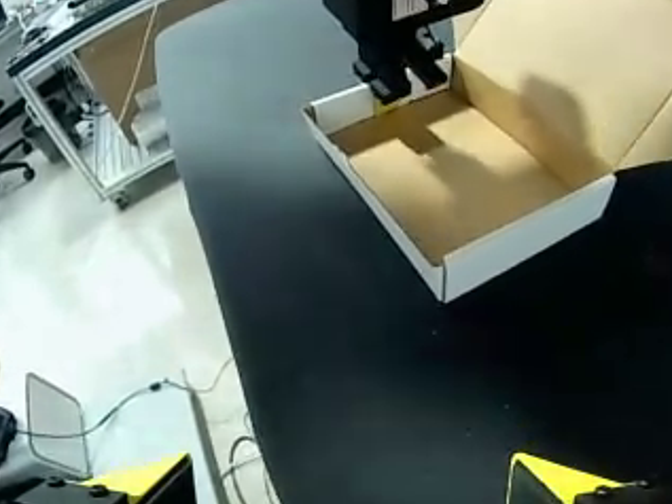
the spot at pixel [244, 409] depth estimate (metres): 1.030
distance between the spot at pixel [420, 416] and the spot at pixel [117, 115] (metres): 1.703
distance from camera to the spot at pixel [160, 397] (metres): 0.986
sensor-to-spot at pixel [422, 439] distance (metres): 0.220
the spot at pixel [111, 39] distance from the spot at pixel [244, 409] (metres): 1.290
